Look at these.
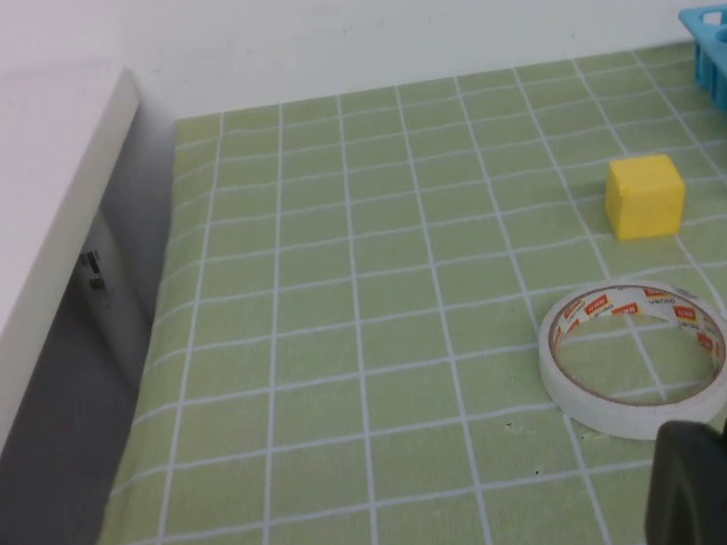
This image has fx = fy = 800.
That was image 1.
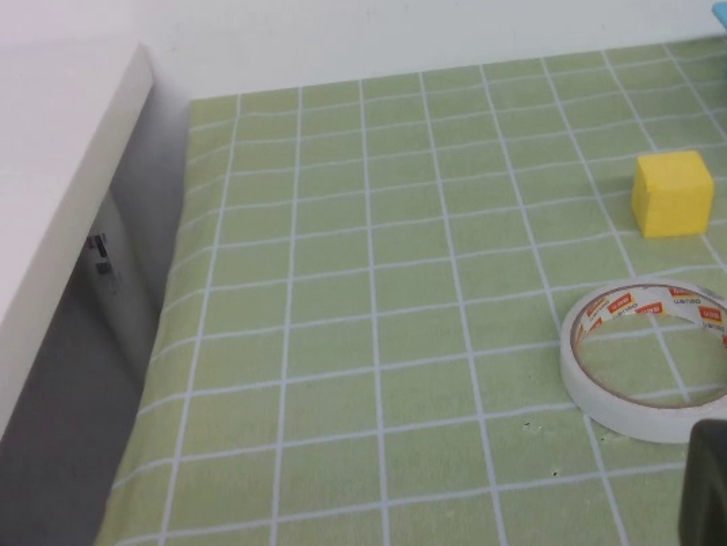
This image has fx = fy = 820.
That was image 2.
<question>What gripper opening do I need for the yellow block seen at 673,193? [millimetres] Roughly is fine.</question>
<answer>50</answer>
